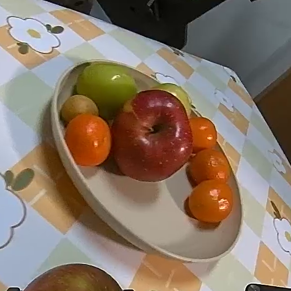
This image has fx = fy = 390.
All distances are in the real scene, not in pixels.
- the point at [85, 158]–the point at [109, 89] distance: 6.6 centimetres
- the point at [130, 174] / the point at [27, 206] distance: 8.0 centimetres
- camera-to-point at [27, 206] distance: 23.4 centimetres
